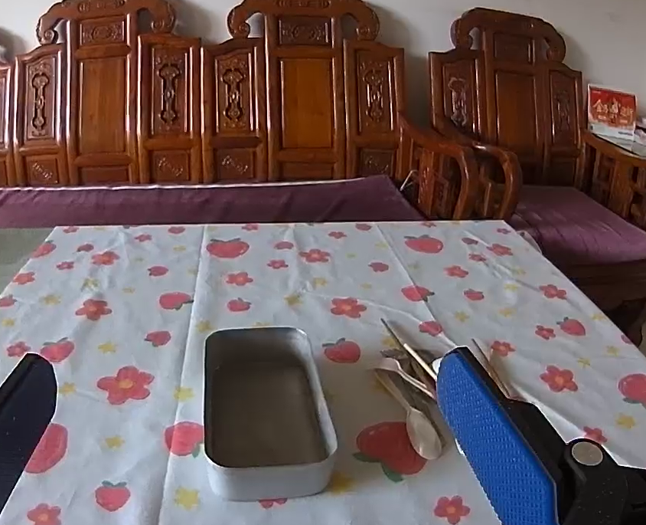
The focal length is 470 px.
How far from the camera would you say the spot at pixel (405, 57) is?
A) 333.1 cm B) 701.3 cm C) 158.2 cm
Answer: C) 158.2 cm
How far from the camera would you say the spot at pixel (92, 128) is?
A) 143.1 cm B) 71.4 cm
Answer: A) 143.1 cm
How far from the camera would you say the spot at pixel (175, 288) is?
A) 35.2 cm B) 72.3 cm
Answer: B) 72.3 cm
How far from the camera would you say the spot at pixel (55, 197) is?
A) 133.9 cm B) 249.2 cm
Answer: A) 133.9 cm
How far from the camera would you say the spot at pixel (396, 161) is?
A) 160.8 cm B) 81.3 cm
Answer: A) 160.8 cm
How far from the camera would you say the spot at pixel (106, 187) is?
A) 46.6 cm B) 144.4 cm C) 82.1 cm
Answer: B) 144.4 cm
